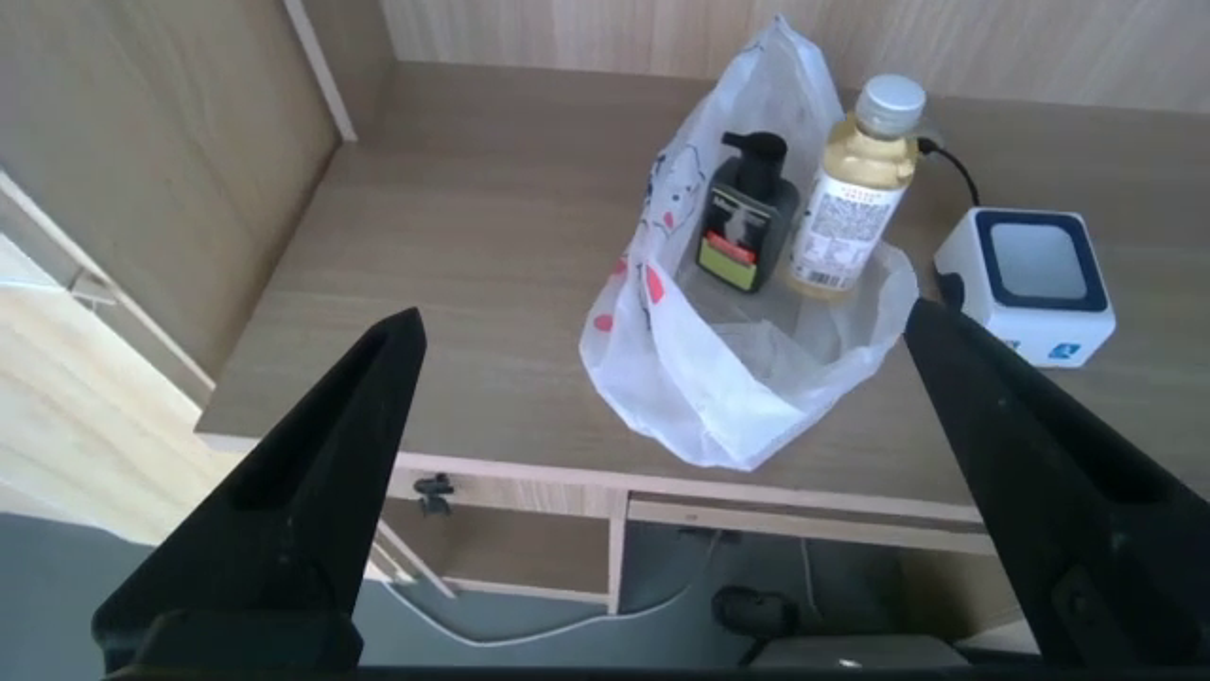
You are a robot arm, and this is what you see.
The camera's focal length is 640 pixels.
Prompt: Were the photo reflected across its horizontal midline, where would the bottle at (866, 169) end up, left or right?
Response: Right.

Prompt: Which edge of the photo, right or left, is the bottle at (866, 169) nearer to?
Response: Right.

